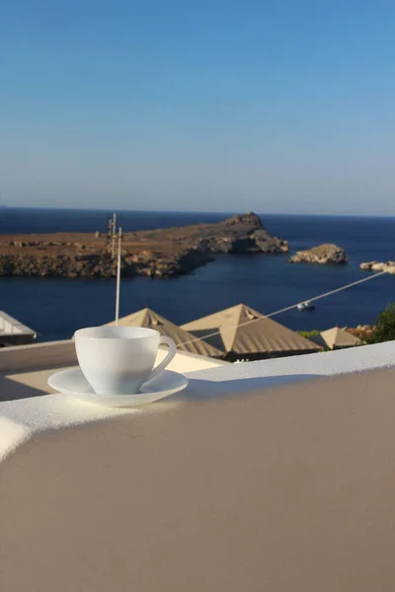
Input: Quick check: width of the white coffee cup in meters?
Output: about 0.07 meters
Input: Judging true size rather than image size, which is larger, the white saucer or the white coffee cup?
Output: the white saucer
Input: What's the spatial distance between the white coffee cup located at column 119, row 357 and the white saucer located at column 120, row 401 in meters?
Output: about 0.05 meters
